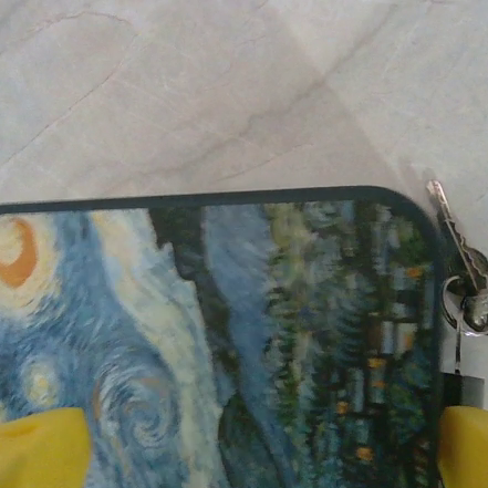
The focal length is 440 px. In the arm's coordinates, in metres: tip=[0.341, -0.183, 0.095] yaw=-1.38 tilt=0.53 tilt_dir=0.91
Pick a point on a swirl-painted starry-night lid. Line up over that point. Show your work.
Swirl-painted starry-night lid: at (241, 340)
Spot straight below the gripper: (265, 428)
Gap right in the image: about -0.006 m
Gap up in the image: about 0.018 m
Image right, in the arm's axes = (cos(yaw), sin(yaw)) = (cos(-1.38), sin(-1.38)) = (0.190, -0.982)
Image up, in the arm's axes = (-sin(yaw), cos(yaw)) = (0.982, 0.190)
Move = gap right * image right + gap up * image up = -0.006 * (0.190, -0.982) + 0.018 * (0.982, 0.190) = (0.017, 0.009) m
Goal = tip + move = (0.341, -0.183) + (0.017, 0.009) = (0.358, -0.174) m
Length of the move = sqrt(0.017^2 + 0.009^2) = 0.019 m
Lined up before moving (within 0.02 m)? 0.019 < 0.02, so yes
